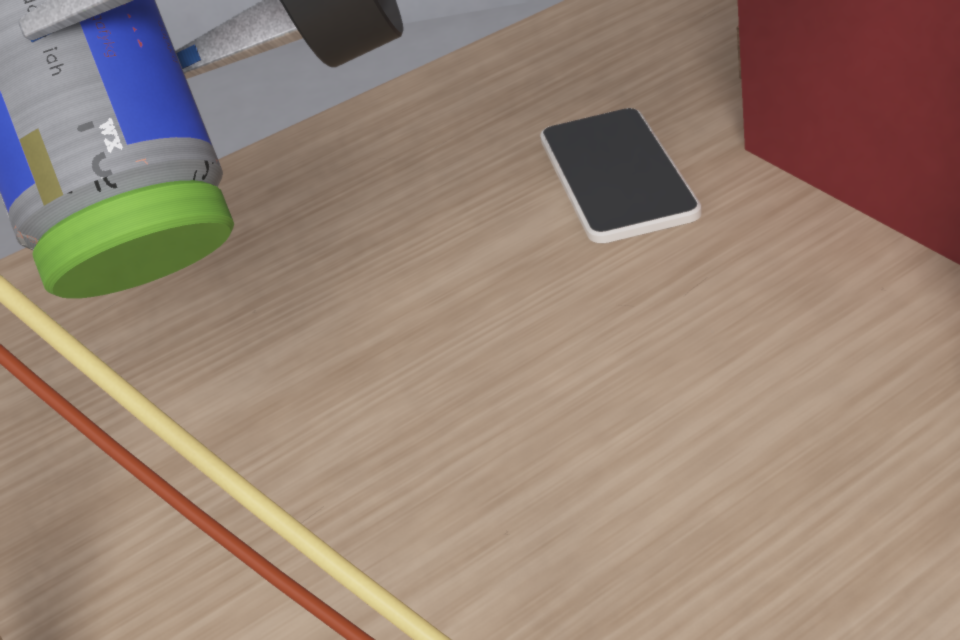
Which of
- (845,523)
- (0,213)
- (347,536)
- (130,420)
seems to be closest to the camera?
(845,523)

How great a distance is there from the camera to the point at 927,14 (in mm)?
647

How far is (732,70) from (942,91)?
27.2cm

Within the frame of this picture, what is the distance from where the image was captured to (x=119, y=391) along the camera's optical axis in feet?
0.910

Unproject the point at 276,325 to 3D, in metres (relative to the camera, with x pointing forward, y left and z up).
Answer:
(0.761, 0.116, -0.003)

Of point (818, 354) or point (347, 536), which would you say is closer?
point (347, 536)

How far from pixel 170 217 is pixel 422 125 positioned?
529mm

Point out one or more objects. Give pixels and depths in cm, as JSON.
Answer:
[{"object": "jar", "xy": [105, 152], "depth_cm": 40.8}]

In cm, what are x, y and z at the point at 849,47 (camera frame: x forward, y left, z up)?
(70.7, -19.6, 14.5)

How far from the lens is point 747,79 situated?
799 mm

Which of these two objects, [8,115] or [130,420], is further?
[130,420]

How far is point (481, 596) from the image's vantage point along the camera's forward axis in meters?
0.572

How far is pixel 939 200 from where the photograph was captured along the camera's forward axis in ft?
2.284

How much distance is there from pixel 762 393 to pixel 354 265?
0.270 meters

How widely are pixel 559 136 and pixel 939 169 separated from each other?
0.263 meters

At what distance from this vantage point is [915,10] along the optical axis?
2.142ft

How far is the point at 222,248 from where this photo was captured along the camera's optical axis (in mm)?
839

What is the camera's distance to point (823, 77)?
2.415 ft
